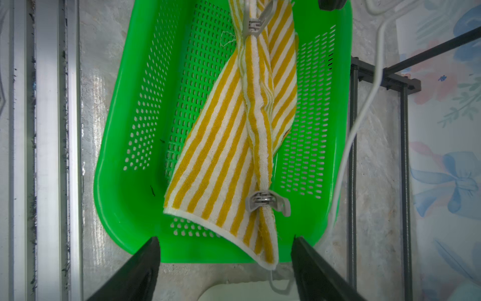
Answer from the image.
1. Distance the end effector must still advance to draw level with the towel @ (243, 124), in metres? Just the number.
0.144
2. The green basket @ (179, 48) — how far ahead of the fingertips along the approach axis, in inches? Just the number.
8.5
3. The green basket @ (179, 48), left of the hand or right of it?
left
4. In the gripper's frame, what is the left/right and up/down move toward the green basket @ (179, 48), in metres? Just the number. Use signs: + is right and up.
-0.075, 0.102
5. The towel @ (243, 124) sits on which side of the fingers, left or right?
right
